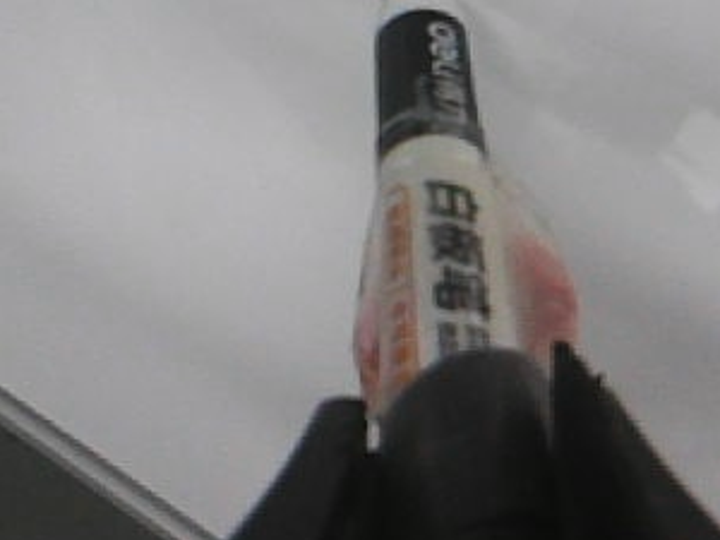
Q1. Using depth, how far is the spot at pixel x=670, y=334 from the marker at x=440, y=226? [cm] A rough figure will do. Digits only.
A1. 10

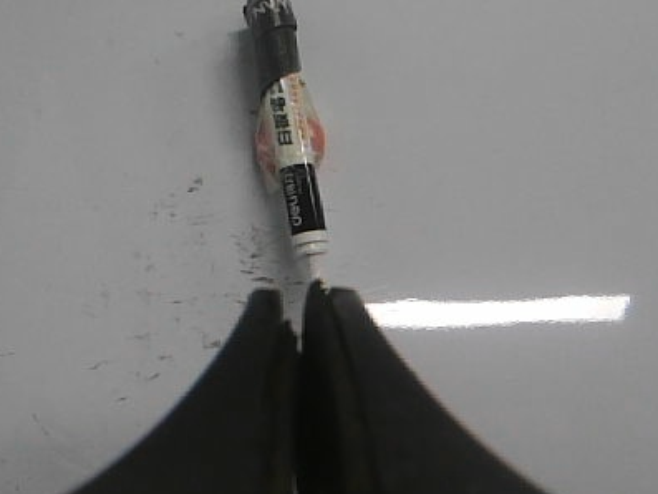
Q2. Using depth, how far is the black-and-white marker at x=295, y=140 from the whiteboard at x=604, y=100? [cm] A rough figure will do. Digits only.
A2. 14

